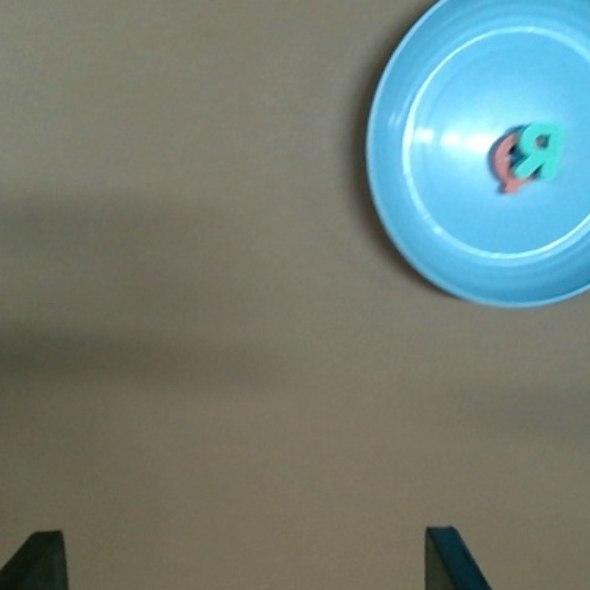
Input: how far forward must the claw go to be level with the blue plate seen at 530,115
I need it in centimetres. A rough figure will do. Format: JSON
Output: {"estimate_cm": 23}
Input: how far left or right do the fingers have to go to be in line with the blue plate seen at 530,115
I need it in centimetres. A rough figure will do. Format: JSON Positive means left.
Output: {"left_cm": -16}
